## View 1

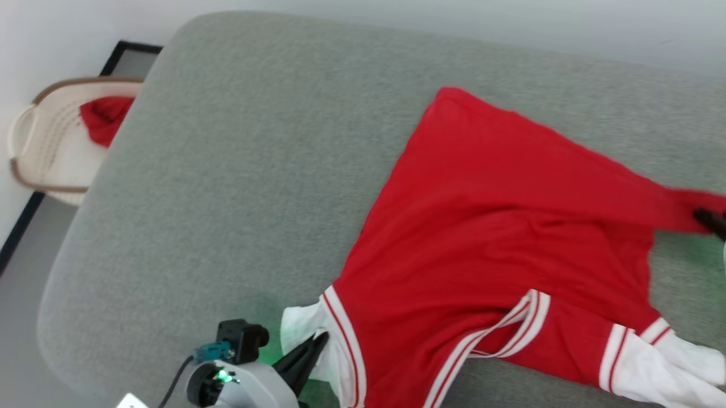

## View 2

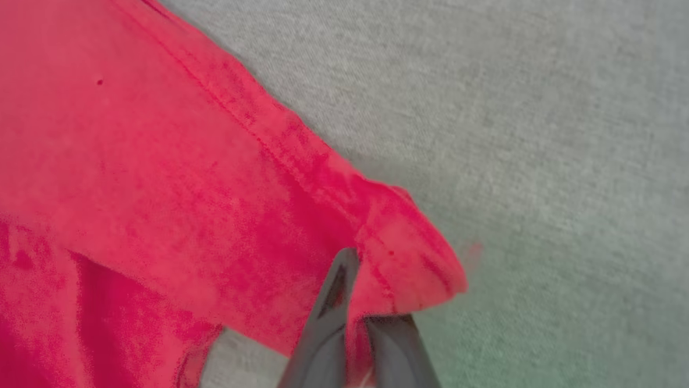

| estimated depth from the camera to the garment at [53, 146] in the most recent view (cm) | 14 |
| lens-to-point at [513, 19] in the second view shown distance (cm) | 14 |
